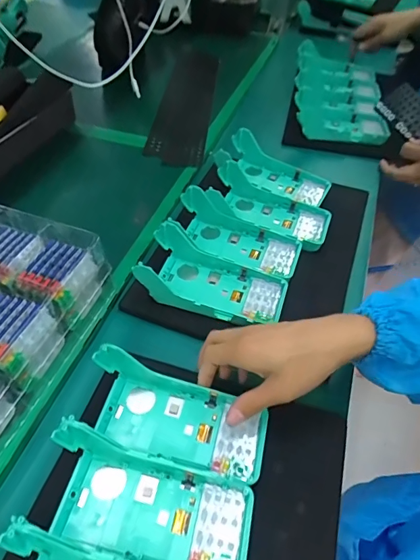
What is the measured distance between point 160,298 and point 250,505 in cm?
23.4

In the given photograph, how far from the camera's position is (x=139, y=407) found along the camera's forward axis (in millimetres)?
398

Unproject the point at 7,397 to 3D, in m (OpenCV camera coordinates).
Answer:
(-0.190, 0.110, 0.380)

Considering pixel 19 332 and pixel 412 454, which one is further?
pixel 412 454

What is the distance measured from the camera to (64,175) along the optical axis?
2.092ft

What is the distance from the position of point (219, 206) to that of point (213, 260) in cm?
8.2

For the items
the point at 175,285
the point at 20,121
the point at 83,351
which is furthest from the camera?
the point at 20,121

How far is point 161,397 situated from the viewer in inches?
15.88

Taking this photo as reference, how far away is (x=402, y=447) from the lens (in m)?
1.078

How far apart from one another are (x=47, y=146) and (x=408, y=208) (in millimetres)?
698

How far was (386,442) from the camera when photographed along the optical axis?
108.9 centimetres

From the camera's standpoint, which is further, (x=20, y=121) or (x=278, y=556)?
(x=20, y=121)

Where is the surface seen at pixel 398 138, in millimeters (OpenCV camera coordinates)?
(319, -240, 686)

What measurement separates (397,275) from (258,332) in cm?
56.7

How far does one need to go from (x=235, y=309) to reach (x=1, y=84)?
0.601 metres

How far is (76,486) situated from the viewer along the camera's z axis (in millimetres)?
344

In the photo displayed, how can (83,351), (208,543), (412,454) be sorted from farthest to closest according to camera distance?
(412,454)
(83,351)
(208,543)

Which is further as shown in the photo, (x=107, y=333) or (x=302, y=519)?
(x=107, y=333)

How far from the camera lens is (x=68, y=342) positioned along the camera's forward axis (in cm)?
42.4

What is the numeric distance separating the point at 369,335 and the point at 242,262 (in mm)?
198

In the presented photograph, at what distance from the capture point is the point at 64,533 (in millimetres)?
322

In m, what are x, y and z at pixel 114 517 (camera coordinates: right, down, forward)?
(-0.078, 0.195, 0.331)

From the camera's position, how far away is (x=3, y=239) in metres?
0.445
